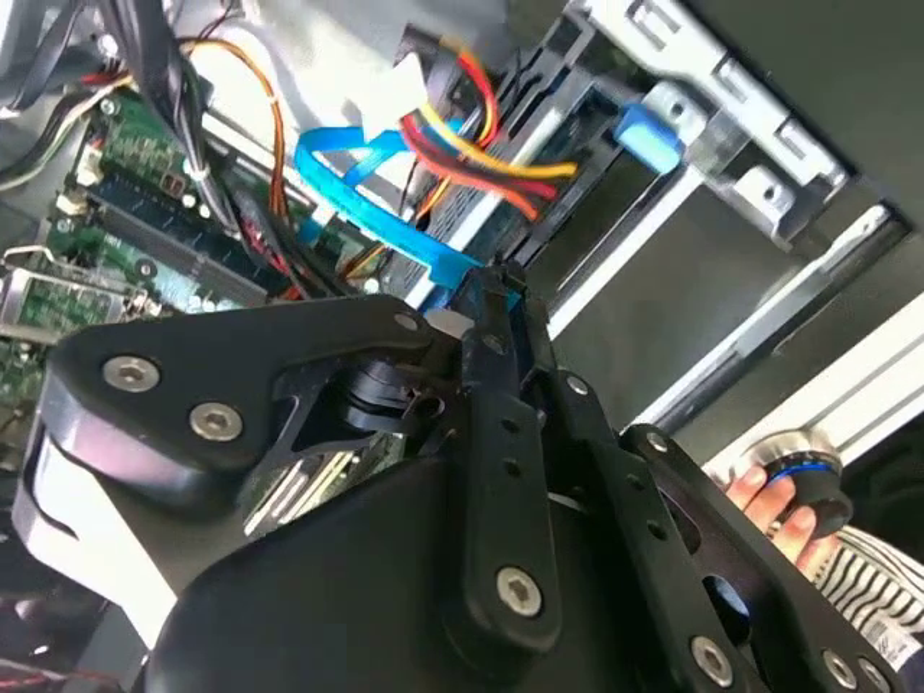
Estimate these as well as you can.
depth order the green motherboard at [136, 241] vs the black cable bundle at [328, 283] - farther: The green motherboard
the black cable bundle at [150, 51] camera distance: 169 mm
